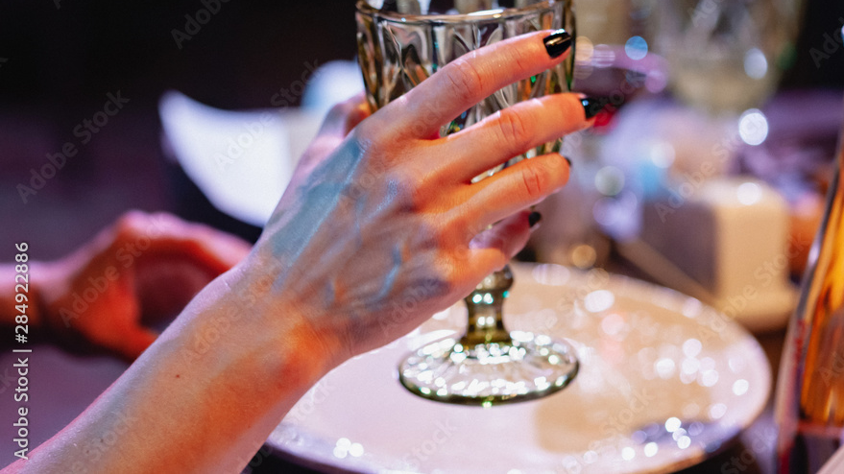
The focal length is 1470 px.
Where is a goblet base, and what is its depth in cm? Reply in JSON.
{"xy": [490, 370], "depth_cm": 58.1}
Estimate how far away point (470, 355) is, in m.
0.591
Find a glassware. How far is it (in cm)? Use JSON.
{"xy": [406, 59], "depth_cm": 53.5}
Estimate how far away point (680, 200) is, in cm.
78.0
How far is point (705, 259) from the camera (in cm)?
75.5
